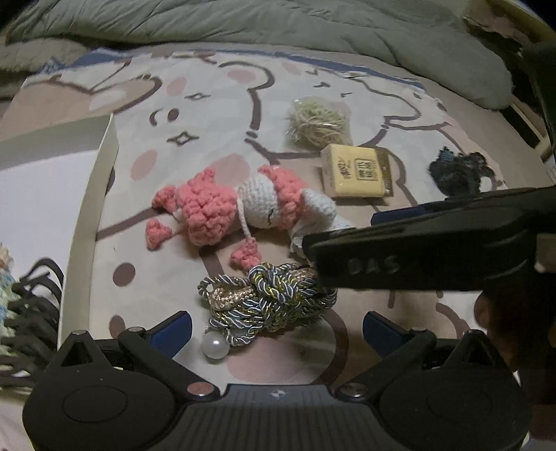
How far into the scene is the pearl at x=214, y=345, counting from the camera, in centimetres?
15.3cm.
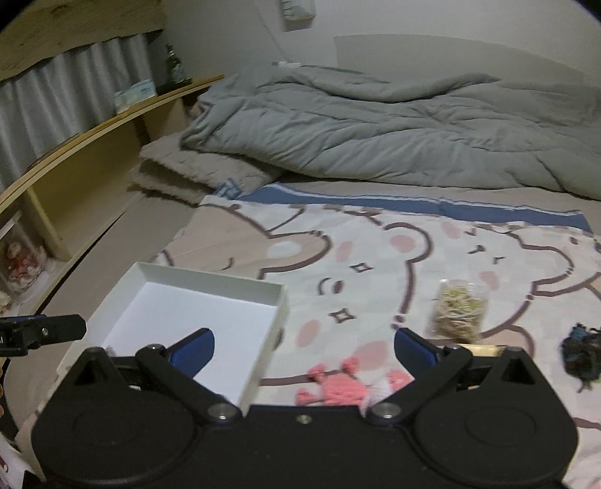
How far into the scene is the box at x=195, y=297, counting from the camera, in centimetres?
45.0cm.
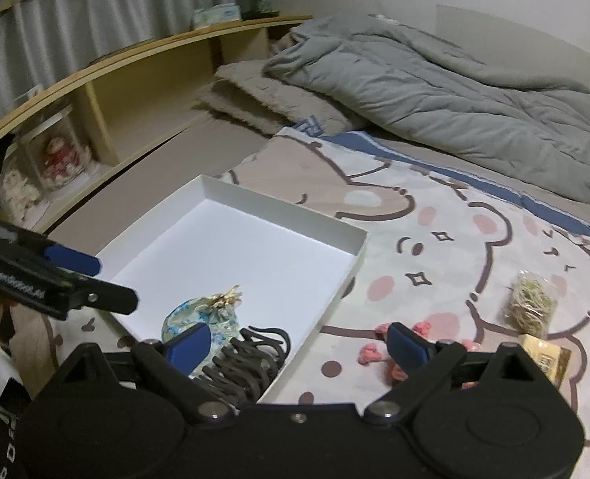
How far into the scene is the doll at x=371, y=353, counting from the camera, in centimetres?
27.3cm.
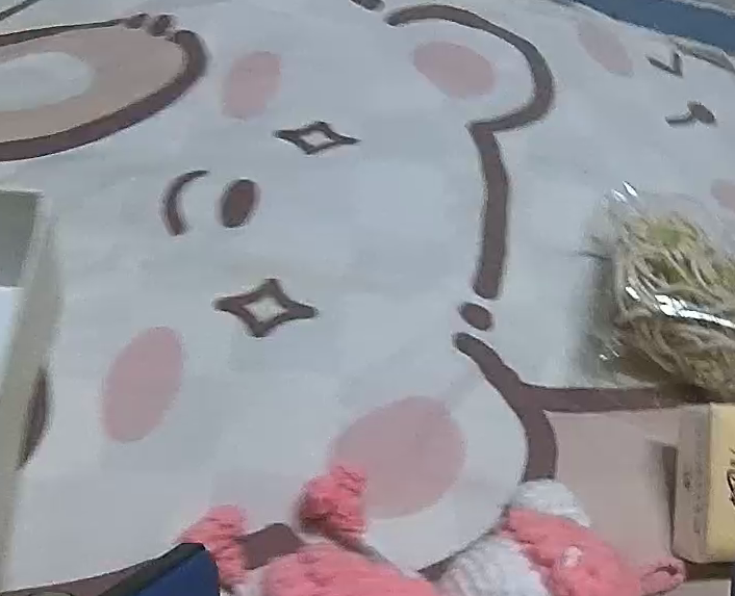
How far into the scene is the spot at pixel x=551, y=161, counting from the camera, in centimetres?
36.0cm.
